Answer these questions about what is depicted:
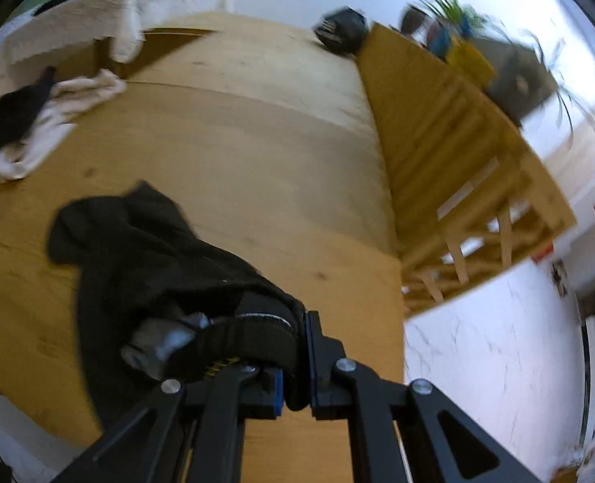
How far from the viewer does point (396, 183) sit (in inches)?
17.96

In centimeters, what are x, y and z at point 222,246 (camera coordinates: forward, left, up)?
(30.0, 9.3, -0.5)

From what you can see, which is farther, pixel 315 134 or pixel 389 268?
pixel 315 134

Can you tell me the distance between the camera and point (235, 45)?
2.336 feet

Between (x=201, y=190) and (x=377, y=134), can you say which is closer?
(x=201, y=190)

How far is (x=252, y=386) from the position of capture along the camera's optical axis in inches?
2.69

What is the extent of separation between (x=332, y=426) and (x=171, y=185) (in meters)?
0.382

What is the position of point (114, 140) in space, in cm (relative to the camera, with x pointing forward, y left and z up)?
(32.9, 33.1, 18.7)

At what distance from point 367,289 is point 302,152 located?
270 millimetres

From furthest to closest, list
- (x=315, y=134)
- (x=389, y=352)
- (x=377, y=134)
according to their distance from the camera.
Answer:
1. (x=377, y=134)
2. (x=315, y=134)
3. (x=389, y=352)

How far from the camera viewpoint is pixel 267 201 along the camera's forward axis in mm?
357

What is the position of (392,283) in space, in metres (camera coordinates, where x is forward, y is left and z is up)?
(0.353, -0.144, -0.063)

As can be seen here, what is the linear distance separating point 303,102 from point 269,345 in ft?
2.013

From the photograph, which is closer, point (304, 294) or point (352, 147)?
point (304, 294)

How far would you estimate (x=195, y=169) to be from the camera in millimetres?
347

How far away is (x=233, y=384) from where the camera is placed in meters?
0.065

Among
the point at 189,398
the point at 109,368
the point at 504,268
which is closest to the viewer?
the point at 189,398

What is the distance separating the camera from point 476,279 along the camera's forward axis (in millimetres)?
409

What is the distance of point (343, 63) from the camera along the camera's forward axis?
3.019 feet

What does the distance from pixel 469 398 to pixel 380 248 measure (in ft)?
3.382

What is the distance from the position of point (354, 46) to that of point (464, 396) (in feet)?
5.845

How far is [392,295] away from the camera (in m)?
0.343
